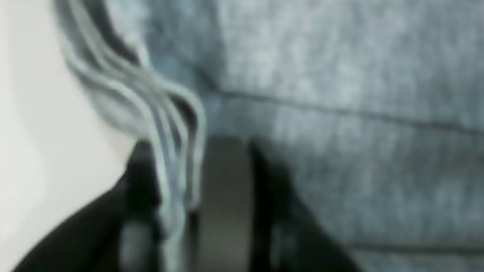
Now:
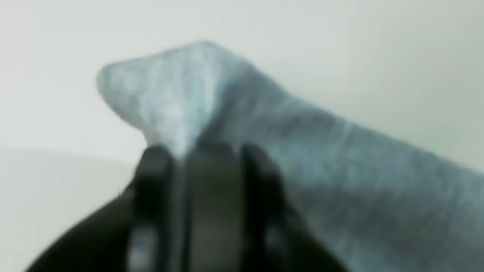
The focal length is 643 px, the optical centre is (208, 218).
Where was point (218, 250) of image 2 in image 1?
moved
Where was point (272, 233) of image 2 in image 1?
on the gripper
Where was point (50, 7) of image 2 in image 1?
out of view
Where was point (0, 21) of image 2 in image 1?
out of view
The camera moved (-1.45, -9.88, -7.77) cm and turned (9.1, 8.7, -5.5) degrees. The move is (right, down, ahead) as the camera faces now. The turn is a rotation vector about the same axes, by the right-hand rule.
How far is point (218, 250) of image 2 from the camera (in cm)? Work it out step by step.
Same point in image 1: it moved, so can't triangulate
Depth ≈ 9.6 cm
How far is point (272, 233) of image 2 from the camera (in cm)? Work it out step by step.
Same point in image 1: it moves with the camera, so can't triangulate
Depth ≈ 9.8 cm
